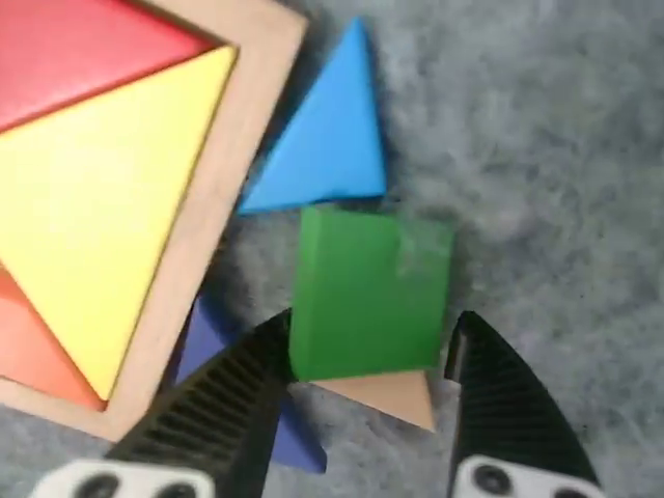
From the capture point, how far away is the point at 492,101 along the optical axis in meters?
0.10

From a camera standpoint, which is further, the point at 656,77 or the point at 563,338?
the point at 563,338

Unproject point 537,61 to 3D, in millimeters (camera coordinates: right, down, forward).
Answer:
(43, -37, 97)

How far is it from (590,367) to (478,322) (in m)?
0.04

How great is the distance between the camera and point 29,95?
91 millimetres

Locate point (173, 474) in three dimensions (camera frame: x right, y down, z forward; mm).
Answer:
(-23, 35, 72)

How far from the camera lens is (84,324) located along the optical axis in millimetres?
114

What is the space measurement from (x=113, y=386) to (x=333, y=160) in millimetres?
82

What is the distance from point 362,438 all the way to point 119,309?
7.8 centimetres

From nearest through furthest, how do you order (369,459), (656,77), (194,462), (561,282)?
(194,462) → (656,77) → (561,282) → (369,459)

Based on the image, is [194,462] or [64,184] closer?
[194,462]

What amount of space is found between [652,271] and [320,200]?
84 mm

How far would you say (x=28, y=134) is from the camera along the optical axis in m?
0.10

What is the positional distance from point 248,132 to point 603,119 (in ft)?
0.25

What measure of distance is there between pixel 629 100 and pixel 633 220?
28mm

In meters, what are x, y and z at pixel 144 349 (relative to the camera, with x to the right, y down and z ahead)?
(-0.045, 0.026, 0.117)

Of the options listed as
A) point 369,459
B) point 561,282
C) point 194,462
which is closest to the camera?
point 194,462

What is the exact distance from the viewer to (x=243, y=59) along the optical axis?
0.291ft

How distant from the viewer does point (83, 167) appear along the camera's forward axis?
0.321 ft

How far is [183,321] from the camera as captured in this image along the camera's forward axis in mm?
113

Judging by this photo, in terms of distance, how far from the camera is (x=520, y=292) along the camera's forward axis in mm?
119

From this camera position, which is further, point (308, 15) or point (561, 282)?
point (561, 282)

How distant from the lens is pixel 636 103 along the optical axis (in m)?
0.10
